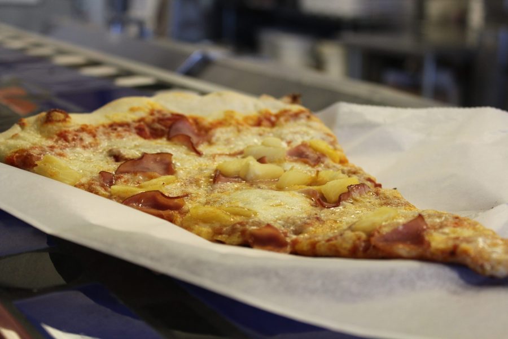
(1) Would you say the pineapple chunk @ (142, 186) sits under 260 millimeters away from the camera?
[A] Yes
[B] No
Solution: B
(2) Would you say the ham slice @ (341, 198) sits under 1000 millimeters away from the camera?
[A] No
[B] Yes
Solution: B
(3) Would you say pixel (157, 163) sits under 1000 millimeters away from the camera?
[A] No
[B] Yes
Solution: B
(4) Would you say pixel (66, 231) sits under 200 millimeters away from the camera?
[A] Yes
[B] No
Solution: B
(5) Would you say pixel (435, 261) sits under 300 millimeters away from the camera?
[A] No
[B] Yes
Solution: A
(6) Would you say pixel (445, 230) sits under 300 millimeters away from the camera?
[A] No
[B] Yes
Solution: A
